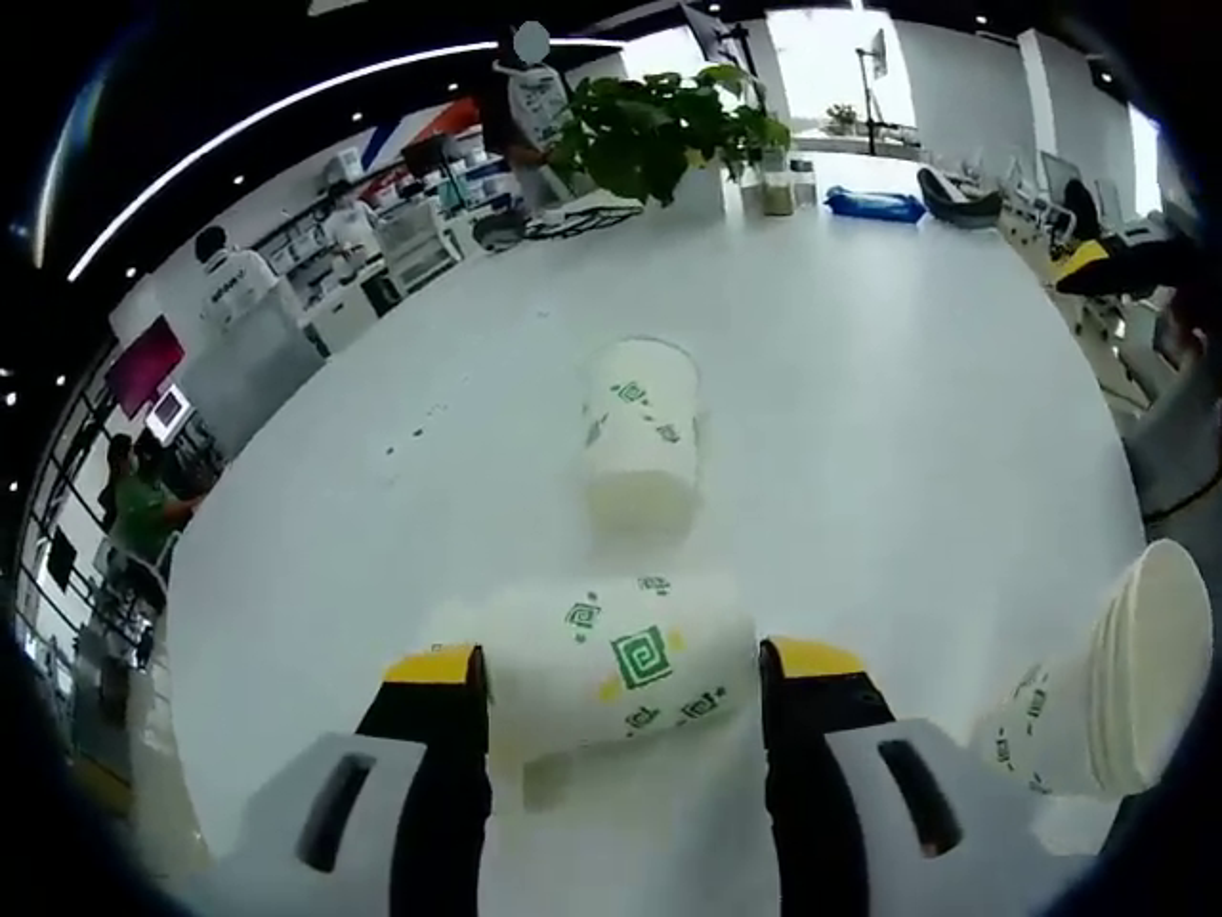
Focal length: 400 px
Question: Which would a tape measure from the camera show a smaller reading for, the potted plant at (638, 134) or the paper cup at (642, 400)?
Answer: The paper cup.

Question: Working up from the photo's lower edge, would the paper cup be met later than the potted plant?
Answer: No.

Question: Looking from the bottom of the picture upward, is the paper cup seen later than the potted plant?
Answer: No.

